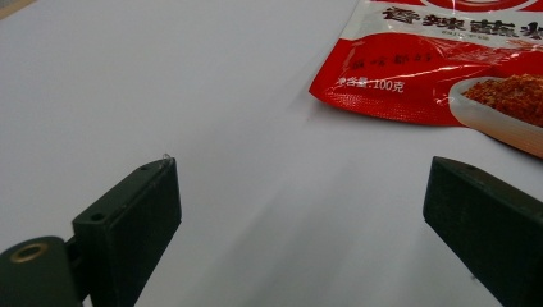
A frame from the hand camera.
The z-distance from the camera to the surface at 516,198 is 6.6 centimeters.
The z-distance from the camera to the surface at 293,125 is 17.0 centimeters.
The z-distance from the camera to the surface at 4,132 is 20.1 centimeters.
